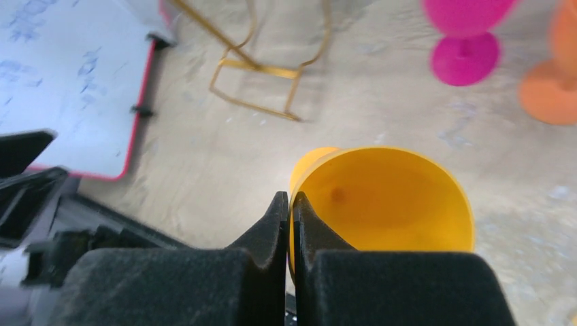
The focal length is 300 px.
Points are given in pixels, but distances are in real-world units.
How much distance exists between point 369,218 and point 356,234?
0.012m

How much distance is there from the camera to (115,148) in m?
0.576

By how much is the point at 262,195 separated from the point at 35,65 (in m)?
0.481

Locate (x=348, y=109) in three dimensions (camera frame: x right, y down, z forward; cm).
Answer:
(7.5, -8.2, 40.9)

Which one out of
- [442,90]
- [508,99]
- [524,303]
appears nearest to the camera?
[524,303]

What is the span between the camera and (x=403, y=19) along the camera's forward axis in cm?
39.3

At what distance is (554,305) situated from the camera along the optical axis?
0.910ft

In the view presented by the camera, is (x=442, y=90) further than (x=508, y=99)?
Yes

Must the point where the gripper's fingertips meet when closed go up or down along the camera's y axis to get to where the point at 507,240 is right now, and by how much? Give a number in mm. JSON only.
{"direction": "down", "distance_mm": 60}

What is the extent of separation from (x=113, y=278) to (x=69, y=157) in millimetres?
653

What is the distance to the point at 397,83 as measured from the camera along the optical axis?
383mm

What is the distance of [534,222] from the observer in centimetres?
29.4

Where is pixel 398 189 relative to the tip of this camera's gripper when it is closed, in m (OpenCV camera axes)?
(0.055, -0.004, 0.002)

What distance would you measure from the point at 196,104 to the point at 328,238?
52.0 cm

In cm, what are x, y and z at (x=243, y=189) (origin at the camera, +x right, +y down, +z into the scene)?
(-7.9, 3.4, 46.9)

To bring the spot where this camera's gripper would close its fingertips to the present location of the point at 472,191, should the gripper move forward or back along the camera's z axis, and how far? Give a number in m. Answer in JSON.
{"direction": "forward", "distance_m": 0.174}

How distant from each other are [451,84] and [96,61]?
0.613m

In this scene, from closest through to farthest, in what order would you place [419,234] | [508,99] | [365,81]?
[419,234]
[508,99]
[365,81]

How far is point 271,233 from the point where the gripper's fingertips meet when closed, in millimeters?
60

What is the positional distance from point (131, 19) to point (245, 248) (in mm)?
671

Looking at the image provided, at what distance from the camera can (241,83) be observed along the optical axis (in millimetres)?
508

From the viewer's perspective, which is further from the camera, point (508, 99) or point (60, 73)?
point (60, 73)

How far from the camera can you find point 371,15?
416 mm

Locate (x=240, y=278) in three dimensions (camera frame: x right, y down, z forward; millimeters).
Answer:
(-6, 13, 34)

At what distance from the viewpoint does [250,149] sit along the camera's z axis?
0.476 m

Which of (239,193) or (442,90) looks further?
(239,193)

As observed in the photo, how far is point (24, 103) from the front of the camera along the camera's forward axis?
0.519m
